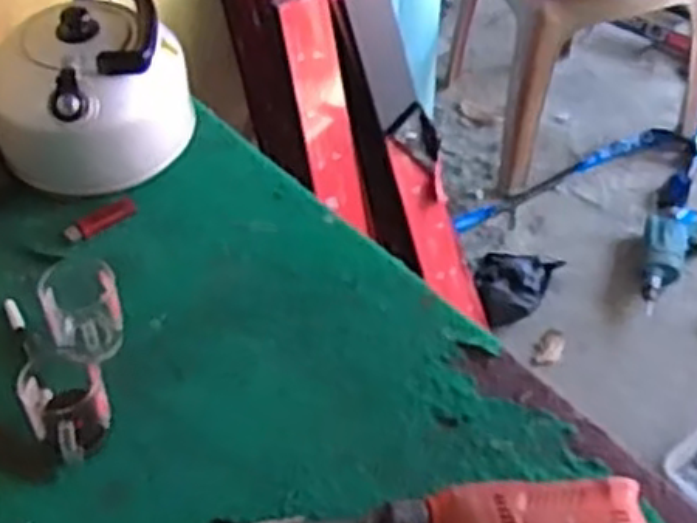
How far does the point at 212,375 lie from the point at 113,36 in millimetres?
392

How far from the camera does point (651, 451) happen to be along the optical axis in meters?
1.61

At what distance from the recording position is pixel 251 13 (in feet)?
4.48

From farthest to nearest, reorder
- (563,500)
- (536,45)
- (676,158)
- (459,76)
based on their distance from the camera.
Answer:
(459,76) > (676,158) > (536,45) > (563,500)

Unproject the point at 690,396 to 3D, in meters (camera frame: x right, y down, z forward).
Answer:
(0.551, 0.218, 1.701)

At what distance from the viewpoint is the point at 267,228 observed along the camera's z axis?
1.05 metres

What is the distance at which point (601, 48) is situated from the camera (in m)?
2.36

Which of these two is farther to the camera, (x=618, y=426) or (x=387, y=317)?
(x=618, y=426)

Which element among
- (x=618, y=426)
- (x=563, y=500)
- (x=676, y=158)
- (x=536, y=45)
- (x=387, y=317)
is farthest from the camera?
(x=676, y=158)

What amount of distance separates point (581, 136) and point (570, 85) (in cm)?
17.1

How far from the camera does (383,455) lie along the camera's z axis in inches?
34.51

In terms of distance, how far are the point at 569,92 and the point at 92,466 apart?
5.464ft

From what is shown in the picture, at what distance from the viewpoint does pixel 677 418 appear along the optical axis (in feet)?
5.46

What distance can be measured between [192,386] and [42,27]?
41.4 centimetres

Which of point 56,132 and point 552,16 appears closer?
point 56,132

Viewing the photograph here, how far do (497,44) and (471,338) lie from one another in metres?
1.64

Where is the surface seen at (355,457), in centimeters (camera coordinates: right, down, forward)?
(0.5, 16.7, 87.3)

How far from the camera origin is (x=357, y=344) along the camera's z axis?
953 millimetres

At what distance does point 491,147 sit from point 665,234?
42.6cm

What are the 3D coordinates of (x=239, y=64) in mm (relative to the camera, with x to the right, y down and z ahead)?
(-160, -290, 1444)

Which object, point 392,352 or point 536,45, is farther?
point 536,45

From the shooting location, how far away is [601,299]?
6.108ft

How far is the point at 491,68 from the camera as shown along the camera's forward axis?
2395mm
